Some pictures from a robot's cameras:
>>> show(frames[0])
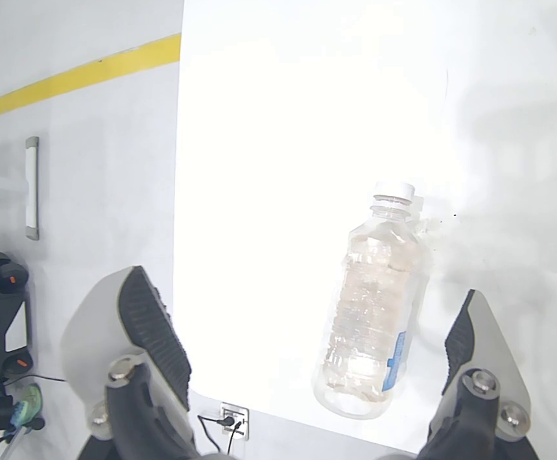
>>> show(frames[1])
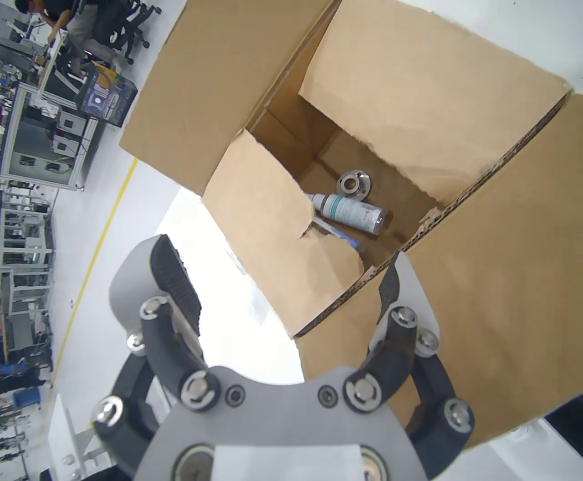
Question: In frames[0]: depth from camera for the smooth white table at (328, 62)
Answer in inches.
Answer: 11.9 inches

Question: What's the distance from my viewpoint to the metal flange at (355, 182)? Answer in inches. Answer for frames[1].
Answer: 13.5 inches

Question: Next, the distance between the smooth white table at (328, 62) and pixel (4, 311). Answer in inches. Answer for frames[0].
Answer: 71.4 inches

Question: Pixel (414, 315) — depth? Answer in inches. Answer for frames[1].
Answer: 3.2 inches

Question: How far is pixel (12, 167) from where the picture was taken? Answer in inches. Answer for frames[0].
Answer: 65.6 inches

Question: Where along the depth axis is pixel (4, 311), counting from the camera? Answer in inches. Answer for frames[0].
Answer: 56.7 inches

